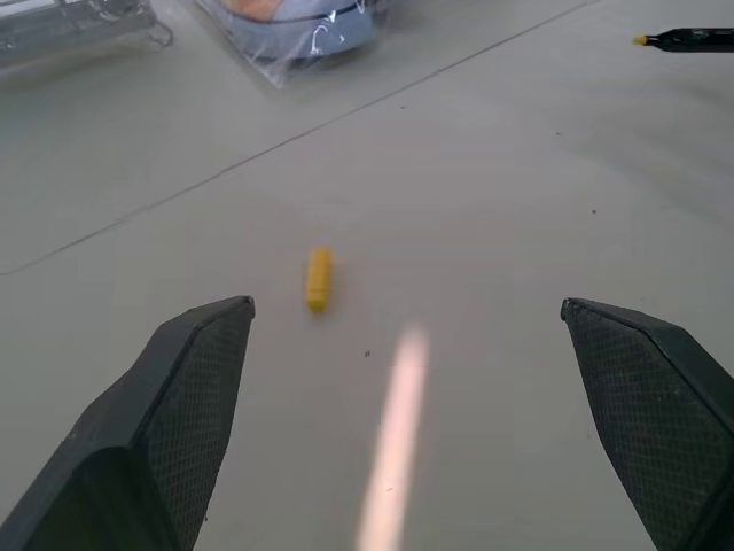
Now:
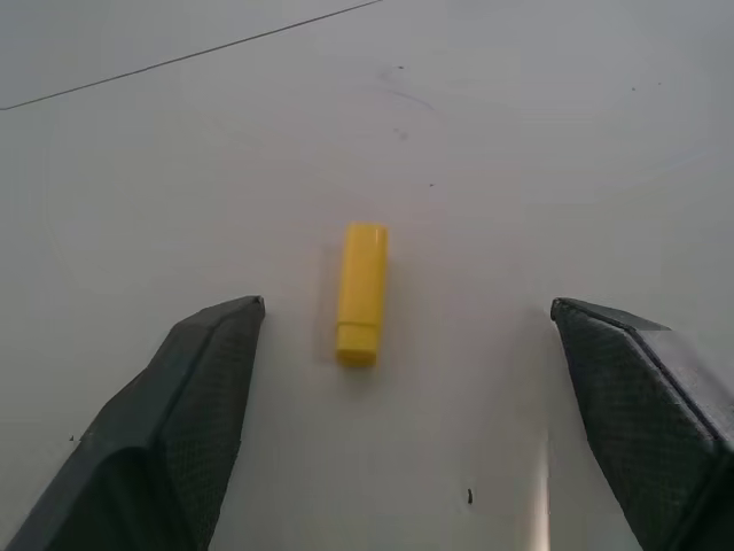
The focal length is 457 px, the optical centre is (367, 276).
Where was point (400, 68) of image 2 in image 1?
[345, 165]
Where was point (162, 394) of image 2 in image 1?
on the gripper
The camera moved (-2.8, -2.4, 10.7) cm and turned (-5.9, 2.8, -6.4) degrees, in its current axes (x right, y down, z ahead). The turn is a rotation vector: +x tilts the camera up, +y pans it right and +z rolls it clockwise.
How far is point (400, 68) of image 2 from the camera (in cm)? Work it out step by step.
Same point in image 1: (345, 165)
Lens distortion: small
Corrected for the turn = (345, 165) rotated by (5.9, -2.8, 6.4) degrees = (337, 110)
Disparity in x = 337 - 400 = -63 px
Pixels from centre = 337 - 367 = -30 px
Depth = (focal length * move right - pixels from centre * move ahead) / disparity = (457 * (-2.8) - (-30) * 10.7) / (-63) = (-1279.6 - (-321)) / (-63) = -958.6 / (-63) = 15.2 cm
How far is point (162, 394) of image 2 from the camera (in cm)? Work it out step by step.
Same point in image 1: it moves with the camera, so can't triangulate
Depth by eye ≈ 6.2 cm
